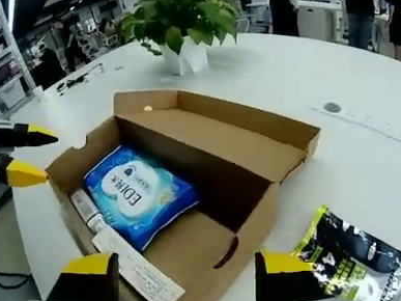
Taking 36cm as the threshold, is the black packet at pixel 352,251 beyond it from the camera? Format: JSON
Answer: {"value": false}
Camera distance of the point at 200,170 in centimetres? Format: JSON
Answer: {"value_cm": 25.6}
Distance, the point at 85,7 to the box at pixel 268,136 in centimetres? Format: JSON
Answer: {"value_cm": 670.1}
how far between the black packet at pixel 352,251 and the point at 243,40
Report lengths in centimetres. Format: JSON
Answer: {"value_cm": 96.6}
